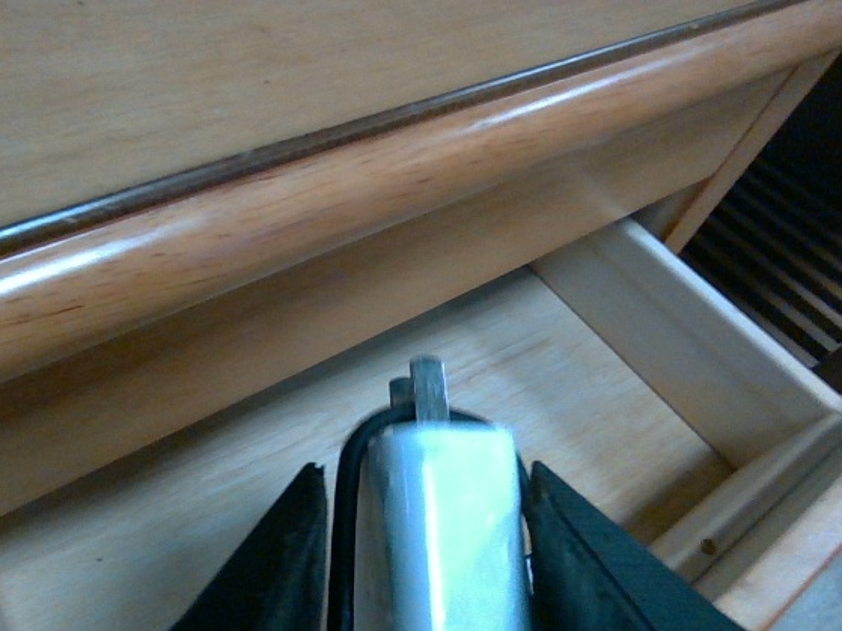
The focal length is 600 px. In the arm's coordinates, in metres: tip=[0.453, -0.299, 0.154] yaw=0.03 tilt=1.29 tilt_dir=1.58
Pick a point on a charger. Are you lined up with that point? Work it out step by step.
Charger: pixel (443, 589)
Going straight down, the gripper lands at: (412, 496)
Gap right in the picture ~ 0.001 m
Gap up in the picture ~ -0.020 m
Picture right, in the arm's axes = (cos(yaw), sin(yaw)) = (cos(0.03), sin(0.03)) = (1.000, 0.030)
Picture up, in the arm's axes = (-sin(yaw), cos(yaw)) = (-0.030, 1.000)
Move = gap right * picture right + gap up * picture up = 0.001 * (1.000, 0.030) + (-0.020) * (-0.030, 1.000) = (0.002, -0.020) m
New position = tip + move = (0.453, -0.299) + (0.002, -0.020) = (0.455, -0.319) m
Length of the move = sqrt(0.002**2 + (-0.020)**2) = 0.02010 m
Lined up (within 0.02 m)? 0.02010 >= 0.02, so no
